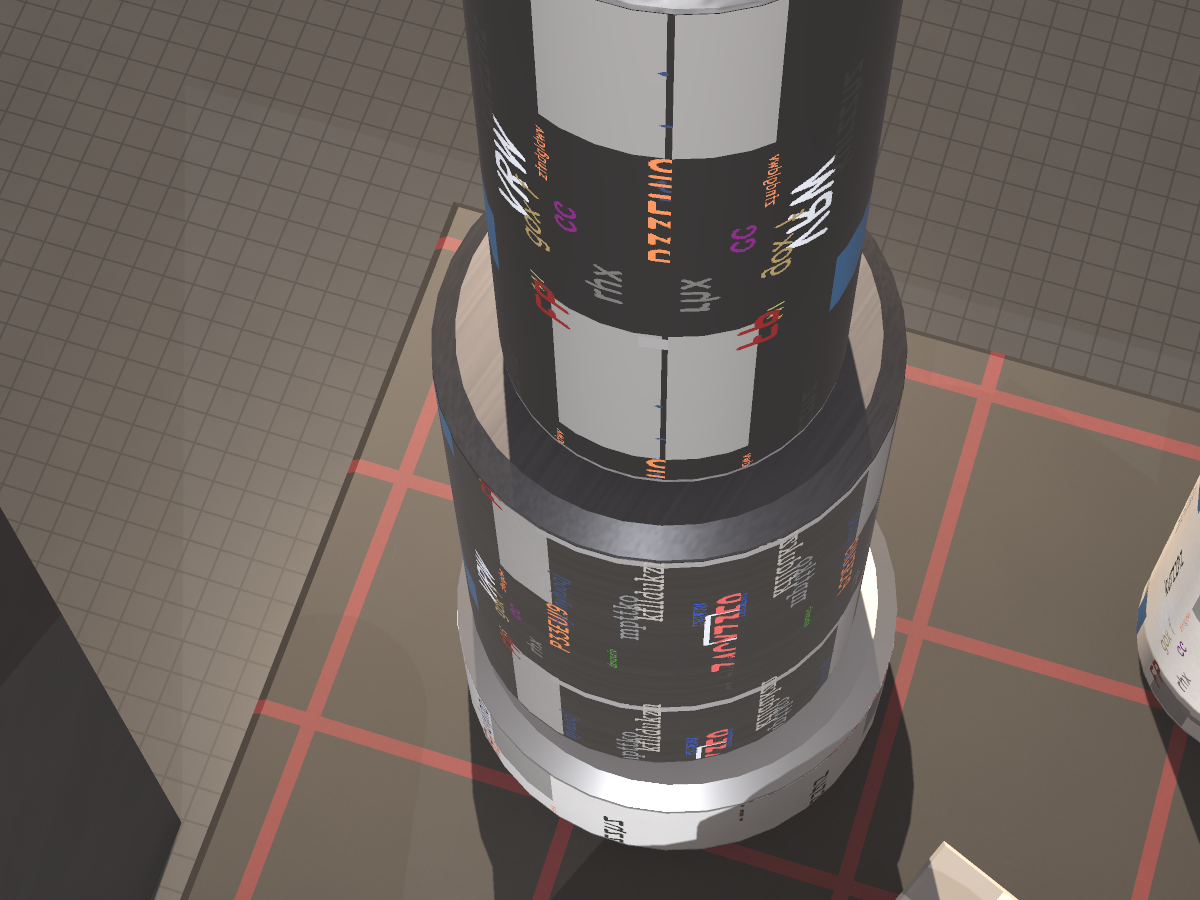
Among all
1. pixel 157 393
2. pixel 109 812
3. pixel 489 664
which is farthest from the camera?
pixel 157 393

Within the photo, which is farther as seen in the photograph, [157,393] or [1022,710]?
[157,393]

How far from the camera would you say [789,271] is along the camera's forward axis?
0.339m

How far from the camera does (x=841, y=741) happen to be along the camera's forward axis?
0.498 meters

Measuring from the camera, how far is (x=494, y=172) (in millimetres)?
337

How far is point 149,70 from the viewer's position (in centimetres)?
146.5

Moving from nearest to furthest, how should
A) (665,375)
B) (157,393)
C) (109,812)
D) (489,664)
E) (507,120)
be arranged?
(507,120)
(665,375)
(489,664)
(109,812)
(157,393)

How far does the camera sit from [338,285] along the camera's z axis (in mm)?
1409

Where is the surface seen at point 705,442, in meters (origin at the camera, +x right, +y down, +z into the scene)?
(0.015, -0.001, 0.380)

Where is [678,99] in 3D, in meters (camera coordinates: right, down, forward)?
(0.009, -0.039, 0.293)

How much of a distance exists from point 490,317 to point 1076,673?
0.183 metres

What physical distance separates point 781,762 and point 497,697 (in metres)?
0.055

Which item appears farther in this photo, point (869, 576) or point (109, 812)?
point (109, 812)

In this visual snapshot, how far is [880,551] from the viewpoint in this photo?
1.680 ft

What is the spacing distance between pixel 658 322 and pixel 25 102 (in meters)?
1.173

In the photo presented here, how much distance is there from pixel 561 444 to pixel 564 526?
1.2cm

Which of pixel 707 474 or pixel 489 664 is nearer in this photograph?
pixel 707 474

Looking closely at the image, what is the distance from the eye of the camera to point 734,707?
46.6 centimetres

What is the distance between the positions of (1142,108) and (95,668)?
63.6 cm

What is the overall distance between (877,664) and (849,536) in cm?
8.4

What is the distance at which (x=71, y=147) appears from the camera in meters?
1.446

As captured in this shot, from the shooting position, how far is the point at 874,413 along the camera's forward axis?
40.2cm

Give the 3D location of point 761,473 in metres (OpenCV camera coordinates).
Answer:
(0.024, 0.004, 0.397)
